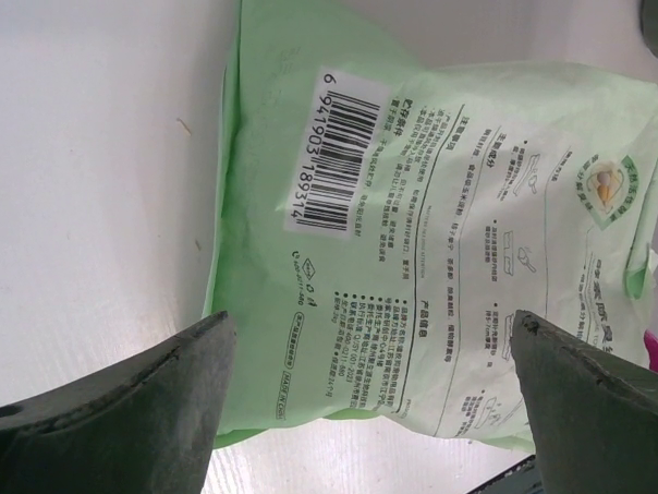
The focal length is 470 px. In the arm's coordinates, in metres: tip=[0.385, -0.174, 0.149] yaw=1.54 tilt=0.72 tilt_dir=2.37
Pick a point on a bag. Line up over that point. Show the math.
Bag: pixel (440, 195)
Spot straight below the gripper: (284, 248)
Error right in the picture ≈ 0.077 m
Error up in the picture ≈ 0.017 m
Picture right, in the arm's axes = (cos(yaw), sin(yaw)) = (cos(1.54), sin(1.54)) = (0.031, 1.000)
Picture up, in the arm's axes = (-sin(yaw), cos(yaw)) = (-1.000, 0.031)
Move = error right × picture right + error up × picture up = 0.077 × (0.031, 1.000) + 0.017 × (-1.000, 0.031) = (-0.015, 0.078) m
Target = tip + move = (0.385, -0.174) + (-0.015, 0.078) = (0.370, -0.096) m
Distance to move = √((-0.015)² + 0.078²) = 0.079 m
Lined up before the move (within 0.02 m)? 0.079 ≥ 0.02, so no
